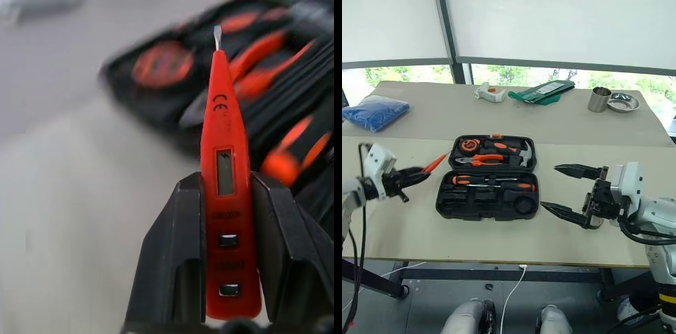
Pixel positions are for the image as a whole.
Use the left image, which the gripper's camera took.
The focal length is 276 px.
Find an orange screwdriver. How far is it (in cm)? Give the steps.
Position in the image: (224, 174)
Edge pixels: (201, 173), (250, 171)
Apparent span = sqrt((250 - 201)^2 + (173 - 171)^2) = 49 px
True span ≈ 1.6 cm
Distance = focal length * true span / apparent span = 276 * 1.6 / 49 = 9.0 cm
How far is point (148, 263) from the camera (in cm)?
6.0
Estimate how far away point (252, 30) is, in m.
0.23
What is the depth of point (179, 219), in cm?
6.9
